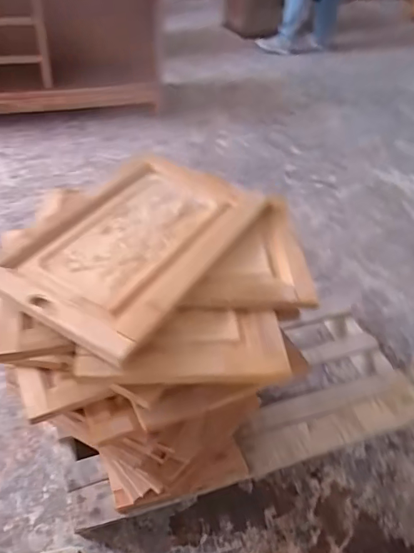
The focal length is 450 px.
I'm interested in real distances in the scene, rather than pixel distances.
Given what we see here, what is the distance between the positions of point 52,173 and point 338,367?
63.49 inches

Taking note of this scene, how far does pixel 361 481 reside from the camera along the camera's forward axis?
118.7cm

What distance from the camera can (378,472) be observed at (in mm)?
1208

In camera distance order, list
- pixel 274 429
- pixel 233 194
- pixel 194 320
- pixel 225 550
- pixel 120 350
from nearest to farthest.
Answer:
pixel 120 350 → pixel 194 320 → pixel 233 194 → pixel 225 550 → pixel 274 429

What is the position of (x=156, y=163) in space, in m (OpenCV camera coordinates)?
(-0.117, -0.256, 1.031)

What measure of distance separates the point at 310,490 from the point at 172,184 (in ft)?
2.74

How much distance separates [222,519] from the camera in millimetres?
1081

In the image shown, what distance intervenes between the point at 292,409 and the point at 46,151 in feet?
5.83

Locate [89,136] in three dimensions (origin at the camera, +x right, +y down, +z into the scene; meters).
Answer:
(-0.641, -0.754, 2.422)

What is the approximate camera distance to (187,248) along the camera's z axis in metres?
0.79

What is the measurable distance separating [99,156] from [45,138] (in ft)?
1.25

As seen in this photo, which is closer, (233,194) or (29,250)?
(29,250)

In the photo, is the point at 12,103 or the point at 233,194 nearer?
the point at 233,194

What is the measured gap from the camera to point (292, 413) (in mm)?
1210

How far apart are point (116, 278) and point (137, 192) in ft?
0.83

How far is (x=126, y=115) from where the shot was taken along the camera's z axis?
2.56 metres

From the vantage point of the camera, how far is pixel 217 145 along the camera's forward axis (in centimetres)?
244.2

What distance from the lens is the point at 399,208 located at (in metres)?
2.13

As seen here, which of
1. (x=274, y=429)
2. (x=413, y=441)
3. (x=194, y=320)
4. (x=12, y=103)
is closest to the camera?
(x=194, y=320)

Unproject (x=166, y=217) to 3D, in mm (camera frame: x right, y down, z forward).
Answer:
(-80, -113, 865)

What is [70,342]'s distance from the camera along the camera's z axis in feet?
2.24

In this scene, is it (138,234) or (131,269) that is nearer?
(131,269)

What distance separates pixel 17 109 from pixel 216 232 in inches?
78.68
